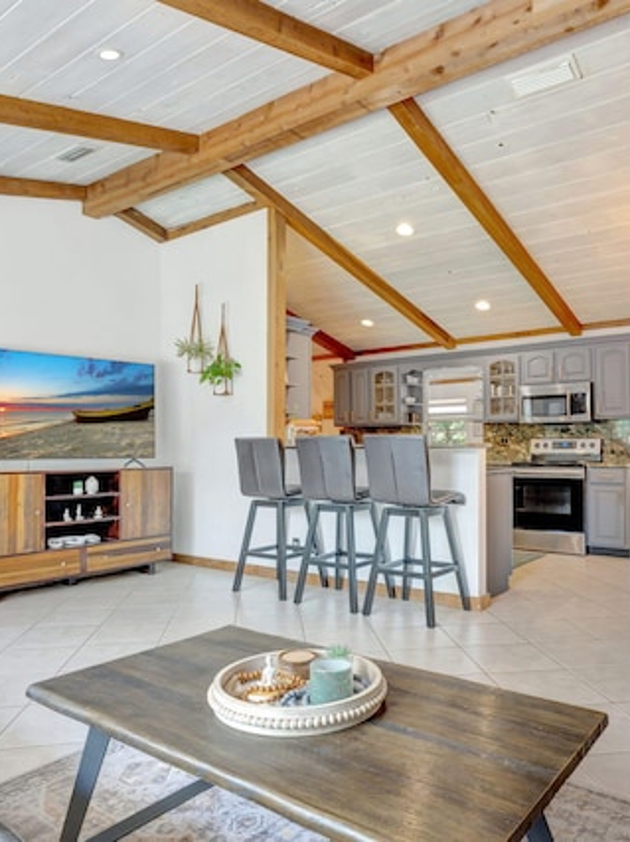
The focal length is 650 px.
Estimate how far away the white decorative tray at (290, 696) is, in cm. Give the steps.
Opposite edges: (205, 694), (386, 694)
Actual size ≈ 39.6 cm
Size in the image = 386 − 205 = 181 px
Distance from the camera = focal length × actual size ÷ size in the image = 650 × 39.6 ÷ 181 = 142.2 cm
